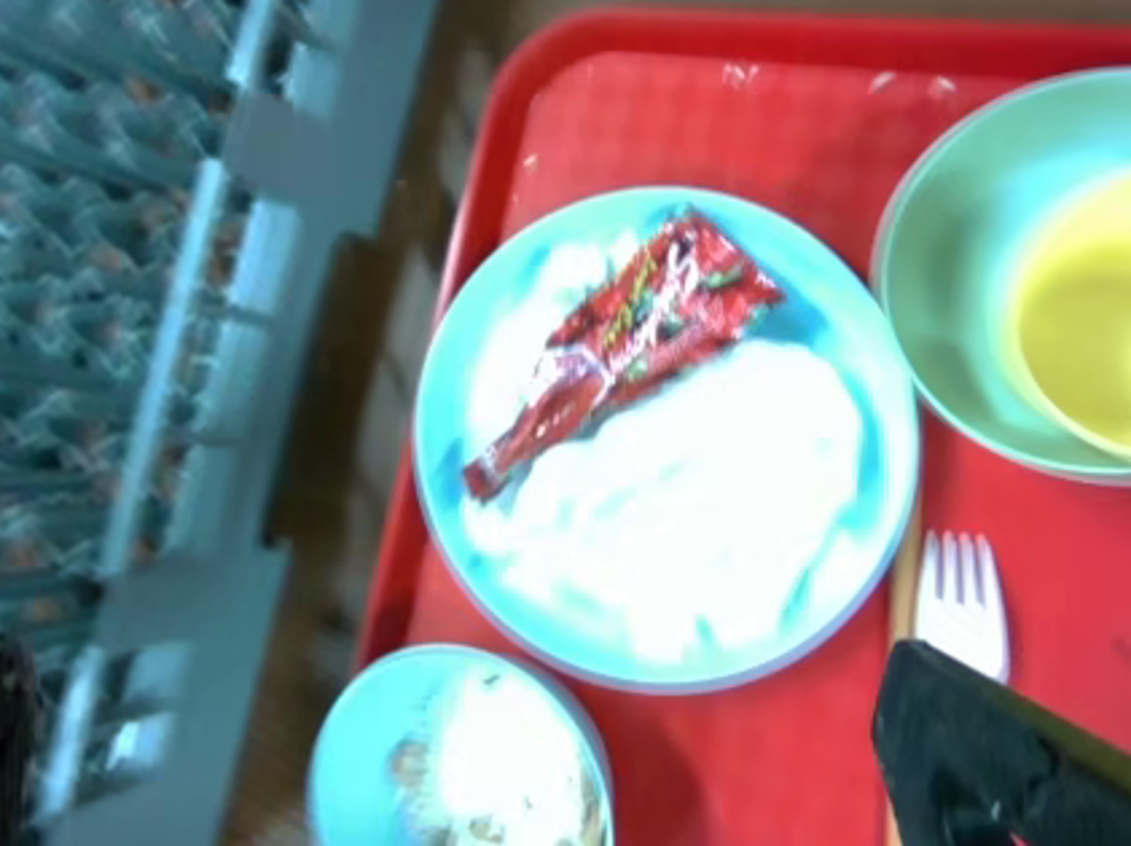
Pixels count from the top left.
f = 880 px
the plate at (826, 318) real width: 18.4 cm
estimated depth of the plate at (826, 318): 30.0 cm
